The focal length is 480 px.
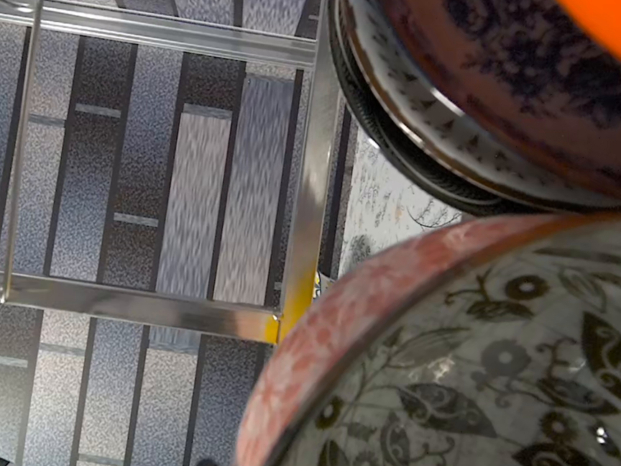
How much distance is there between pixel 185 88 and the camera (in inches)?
28.95

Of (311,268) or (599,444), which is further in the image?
(311,268)

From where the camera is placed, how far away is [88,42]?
2.328 ft

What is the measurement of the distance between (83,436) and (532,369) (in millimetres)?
752

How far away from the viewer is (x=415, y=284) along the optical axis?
0.237 feet

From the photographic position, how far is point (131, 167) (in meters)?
0.722

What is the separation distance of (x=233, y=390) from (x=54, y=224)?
14.65 inches

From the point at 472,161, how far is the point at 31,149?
757 millimetres

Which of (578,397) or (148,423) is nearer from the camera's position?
(578,397)

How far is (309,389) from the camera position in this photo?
0.240 ft

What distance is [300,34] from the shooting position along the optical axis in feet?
2.341

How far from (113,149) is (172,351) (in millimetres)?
309

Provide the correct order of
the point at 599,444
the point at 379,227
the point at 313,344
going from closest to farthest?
the point at 313,344 < the point at 599,444 < the point at 379,227

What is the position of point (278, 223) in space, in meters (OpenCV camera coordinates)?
(-0.054, -0.015, 0.759)

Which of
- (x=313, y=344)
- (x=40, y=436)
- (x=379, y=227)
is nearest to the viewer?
(x=313, y=344)

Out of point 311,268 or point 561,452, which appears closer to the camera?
point 561,452

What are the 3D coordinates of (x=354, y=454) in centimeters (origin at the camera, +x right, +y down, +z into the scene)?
(1.1, 5.6, 13.7)

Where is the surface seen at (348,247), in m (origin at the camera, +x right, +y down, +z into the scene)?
(0.047, 0.017, 0.680)

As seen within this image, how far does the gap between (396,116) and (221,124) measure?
65.1 centimetres

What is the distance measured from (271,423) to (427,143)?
0.079 meters

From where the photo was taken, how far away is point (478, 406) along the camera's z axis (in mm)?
142

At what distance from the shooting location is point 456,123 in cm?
11.4

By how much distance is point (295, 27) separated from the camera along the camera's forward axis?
693mm
